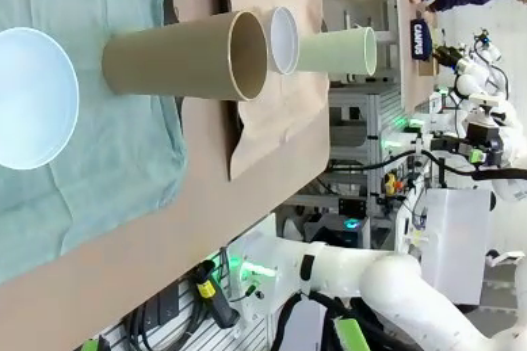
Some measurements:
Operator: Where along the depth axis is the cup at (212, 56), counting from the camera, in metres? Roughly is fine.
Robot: About 0.46 metres.
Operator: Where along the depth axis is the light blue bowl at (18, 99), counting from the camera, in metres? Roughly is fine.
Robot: About 0.42 metres.
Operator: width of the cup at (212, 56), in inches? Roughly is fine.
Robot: Around 3 inches across.
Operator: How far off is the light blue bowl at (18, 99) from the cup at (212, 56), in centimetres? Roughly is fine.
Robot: About 18 centimetres, straight-line.
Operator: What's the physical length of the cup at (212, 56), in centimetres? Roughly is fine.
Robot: I'd say 18 centimetres.
